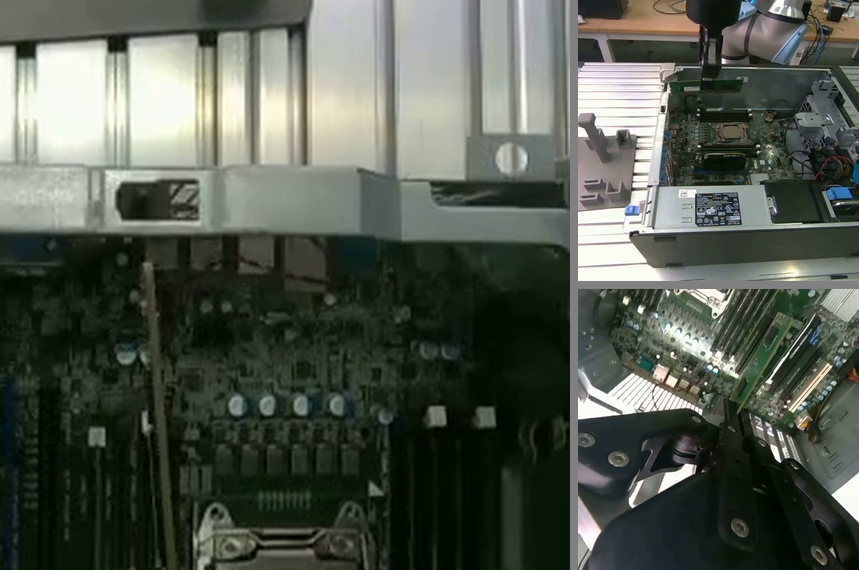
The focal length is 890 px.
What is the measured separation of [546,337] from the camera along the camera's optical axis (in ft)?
1.175

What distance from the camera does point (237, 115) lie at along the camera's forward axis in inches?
15.36

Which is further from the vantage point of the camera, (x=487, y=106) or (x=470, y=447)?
(x=487, y=106)

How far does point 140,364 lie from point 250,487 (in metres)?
0.068

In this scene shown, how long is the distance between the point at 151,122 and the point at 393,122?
0.353 feet

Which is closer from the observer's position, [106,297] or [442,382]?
[106,297]

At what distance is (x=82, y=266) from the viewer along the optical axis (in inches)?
14.02

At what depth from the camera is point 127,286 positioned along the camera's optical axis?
356mm

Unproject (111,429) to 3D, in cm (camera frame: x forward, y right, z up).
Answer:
(35.3, -7.0, -5.8)

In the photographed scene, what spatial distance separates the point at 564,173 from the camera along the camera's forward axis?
0.836ft

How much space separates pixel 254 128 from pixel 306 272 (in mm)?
80

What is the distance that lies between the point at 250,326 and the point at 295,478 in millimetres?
66

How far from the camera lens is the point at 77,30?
37.0 centimetres

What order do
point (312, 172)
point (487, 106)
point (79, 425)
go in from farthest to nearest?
point (487, 106), point (79, 425), point (312, 172)

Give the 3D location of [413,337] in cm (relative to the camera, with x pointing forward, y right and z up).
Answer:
(38.7, 5.2, -2.2)

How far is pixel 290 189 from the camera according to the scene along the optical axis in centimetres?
22.0

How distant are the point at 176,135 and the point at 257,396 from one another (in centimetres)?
11.7

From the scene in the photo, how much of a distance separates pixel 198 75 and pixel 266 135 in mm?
40

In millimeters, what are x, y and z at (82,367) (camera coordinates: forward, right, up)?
(355, -83, -33)

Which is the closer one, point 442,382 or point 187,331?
point 187,331

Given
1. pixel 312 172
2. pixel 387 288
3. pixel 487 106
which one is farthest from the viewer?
pixel 487 106

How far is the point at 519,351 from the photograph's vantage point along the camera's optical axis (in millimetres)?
380

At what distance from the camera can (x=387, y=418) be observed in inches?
14.79
